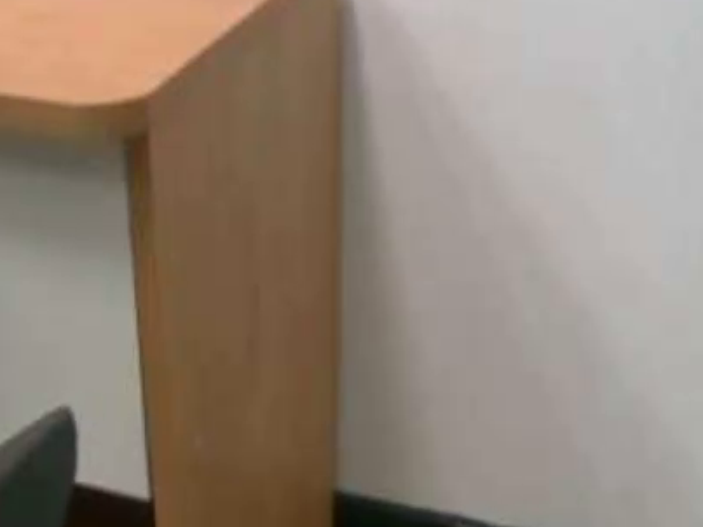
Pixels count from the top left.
Comparing point (x=396, y=231) and point (x=185, y=285), the smaller distance from the camera belongs to point (x=185, y=285).
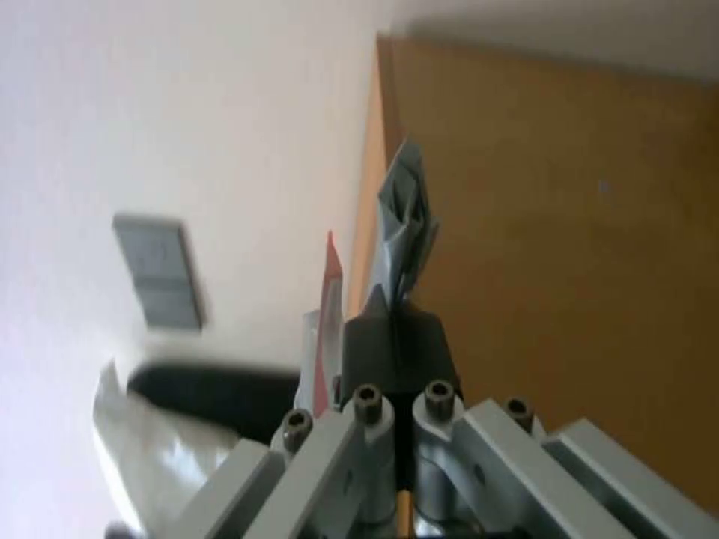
Comparing point (x=168, y=403) and point (x=16, y=283), the smaller distance from the camera belongs to point (x=16, y=283).
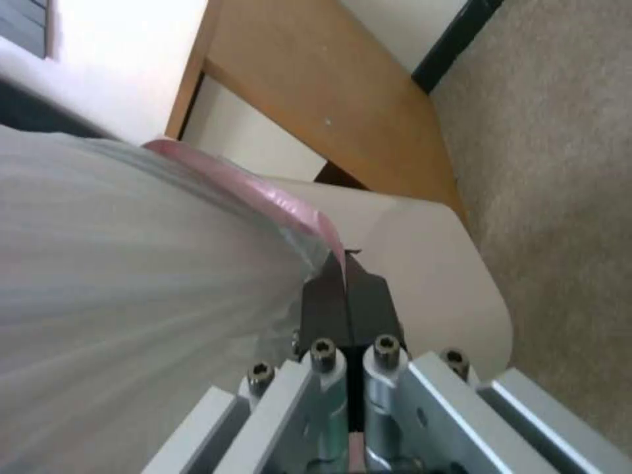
Comparing point (x=570, y=196) and point (x=227, y=130), the smaller distance from the camera belongs to point (x=227, y=130).
